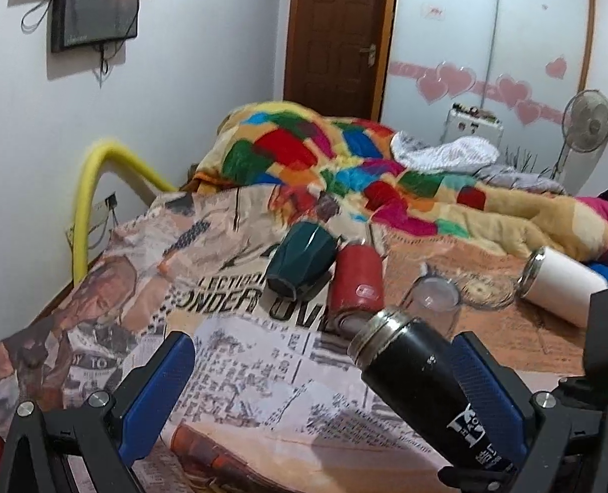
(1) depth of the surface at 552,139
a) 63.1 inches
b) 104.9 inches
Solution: a)
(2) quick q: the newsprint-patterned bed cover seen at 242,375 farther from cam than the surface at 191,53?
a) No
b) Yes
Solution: a)
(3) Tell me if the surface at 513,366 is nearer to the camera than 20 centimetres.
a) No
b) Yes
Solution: a)
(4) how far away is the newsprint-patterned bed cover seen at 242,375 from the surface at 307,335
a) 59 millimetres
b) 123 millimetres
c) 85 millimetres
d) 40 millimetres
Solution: c)
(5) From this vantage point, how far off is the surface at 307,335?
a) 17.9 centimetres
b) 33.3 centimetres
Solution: b)
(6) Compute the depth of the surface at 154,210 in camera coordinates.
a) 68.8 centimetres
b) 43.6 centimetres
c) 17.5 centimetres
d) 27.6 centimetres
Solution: a)
